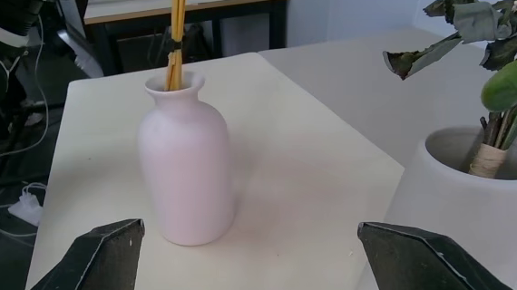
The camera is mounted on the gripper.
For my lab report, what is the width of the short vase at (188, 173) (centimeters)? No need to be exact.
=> around 7 cm
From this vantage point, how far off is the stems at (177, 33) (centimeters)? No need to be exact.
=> around 25 cm
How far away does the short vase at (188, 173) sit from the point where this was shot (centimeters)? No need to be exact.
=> around 27 cm
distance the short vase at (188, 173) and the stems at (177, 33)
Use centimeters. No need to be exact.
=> around 10 cm
